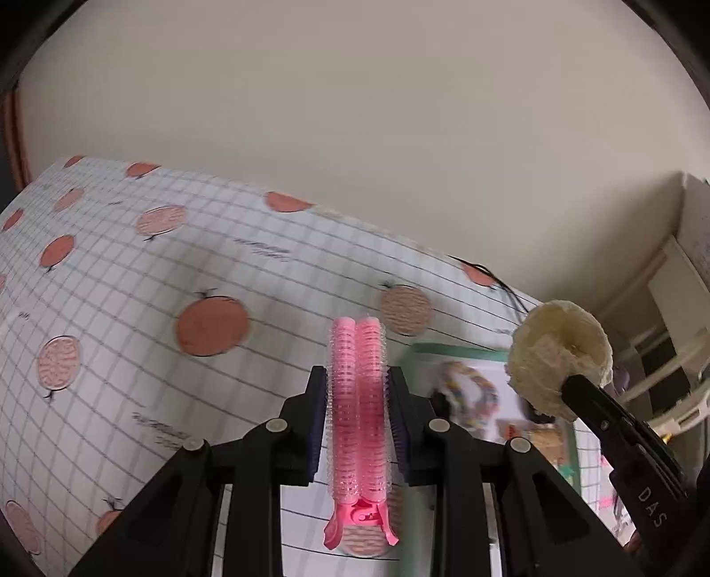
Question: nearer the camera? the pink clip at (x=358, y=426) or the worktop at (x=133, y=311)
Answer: The pink clip.

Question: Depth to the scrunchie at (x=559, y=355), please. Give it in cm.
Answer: 12.0 cm.

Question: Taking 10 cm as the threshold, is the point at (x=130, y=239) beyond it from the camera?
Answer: Yes.

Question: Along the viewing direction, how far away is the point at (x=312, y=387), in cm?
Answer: 10.5 cm.

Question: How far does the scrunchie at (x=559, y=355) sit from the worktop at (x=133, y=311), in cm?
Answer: 33.6 cm.

